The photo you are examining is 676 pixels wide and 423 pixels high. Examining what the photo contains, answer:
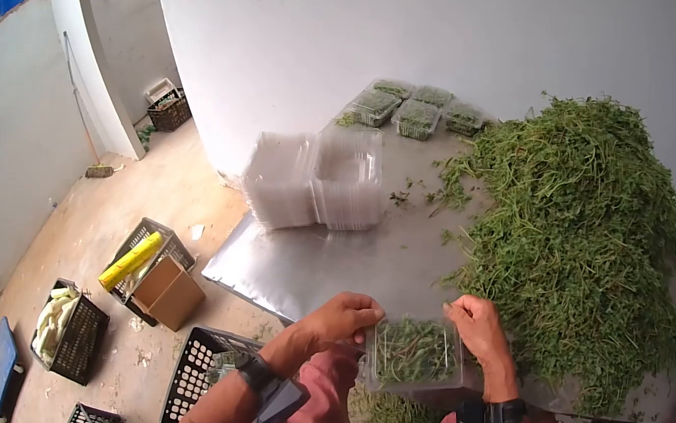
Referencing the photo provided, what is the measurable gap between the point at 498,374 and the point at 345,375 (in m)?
0.382

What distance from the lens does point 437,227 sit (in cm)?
57.3

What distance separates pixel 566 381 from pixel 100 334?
6.587 feet

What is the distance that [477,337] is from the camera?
335 mm

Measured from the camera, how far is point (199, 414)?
0.274m

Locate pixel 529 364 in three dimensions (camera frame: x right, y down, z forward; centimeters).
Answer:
(30.1, 23.5, 36.0)

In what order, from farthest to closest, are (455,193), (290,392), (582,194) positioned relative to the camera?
(455,193)
(582,194)
(290,392)

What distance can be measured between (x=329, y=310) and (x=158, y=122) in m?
3.022

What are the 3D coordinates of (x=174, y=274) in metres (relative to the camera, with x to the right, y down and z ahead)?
(-0.756, 0.265, 1.218)

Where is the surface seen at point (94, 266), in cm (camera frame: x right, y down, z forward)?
(-177.9, 32.5, 163.1)

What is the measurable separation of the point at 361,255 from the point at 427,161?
1.032 ft

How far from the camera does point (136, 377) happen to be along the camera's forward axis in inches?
43.81

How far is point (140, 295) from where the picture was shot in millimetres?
1163

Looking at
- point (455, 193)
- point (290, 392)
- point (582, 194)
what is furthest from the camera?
point (455, 193)

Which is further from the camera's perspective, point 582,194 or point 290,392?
point 582,194

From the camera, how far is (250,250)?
0.558 m

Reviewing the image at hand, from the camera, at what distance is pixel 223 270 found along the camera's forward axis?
1.746 ft

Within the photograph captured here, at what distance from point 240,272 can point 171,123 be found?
8.790ft

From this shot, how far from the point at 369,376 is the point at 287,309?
18.6 centimetres

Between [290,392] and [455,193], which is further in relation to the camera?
[455,193]

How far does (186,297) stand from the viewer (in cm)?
125.9

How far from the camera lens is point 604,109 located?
1.485ft
